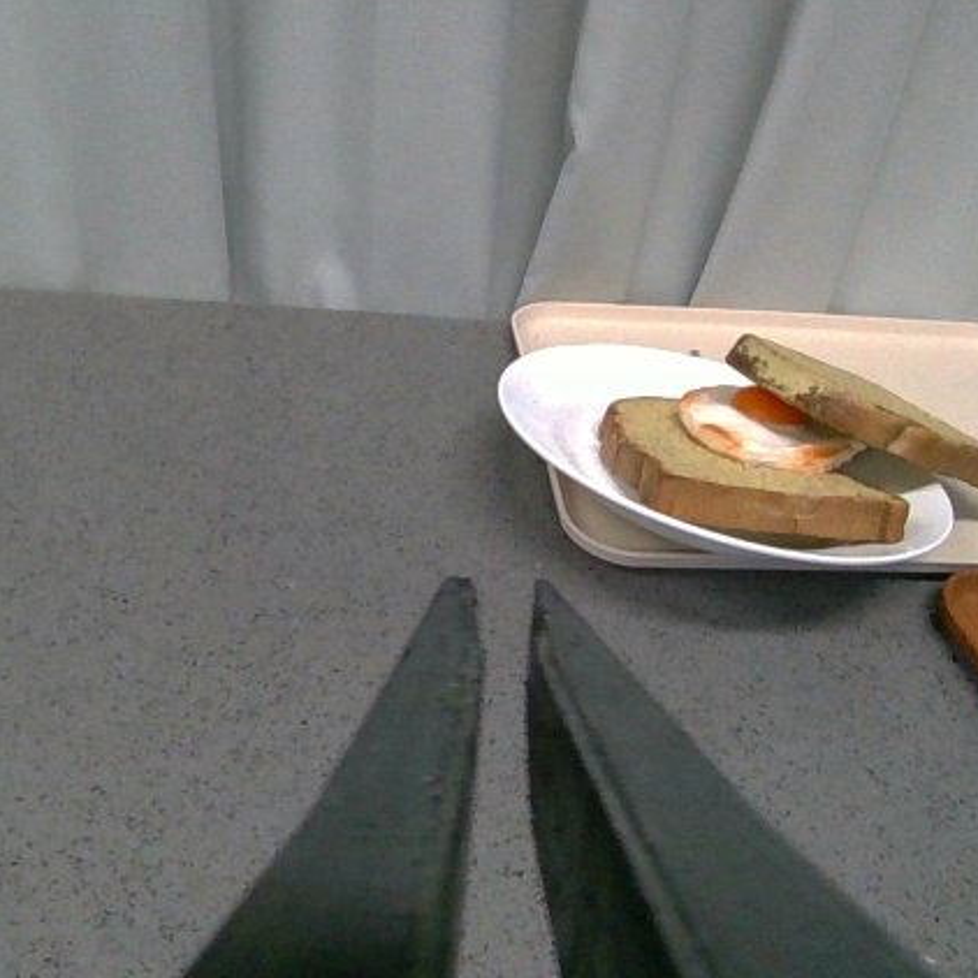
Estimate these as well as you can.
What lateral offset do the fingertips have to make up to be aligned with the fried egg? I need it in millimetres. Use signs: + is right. 162
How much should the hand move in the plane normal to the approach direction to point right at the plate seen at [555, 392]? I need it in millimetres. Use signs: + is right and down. [79, 175]
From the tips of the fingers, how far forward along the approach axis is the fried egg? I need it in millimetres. 324
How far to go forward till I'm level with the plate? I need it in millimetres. 393
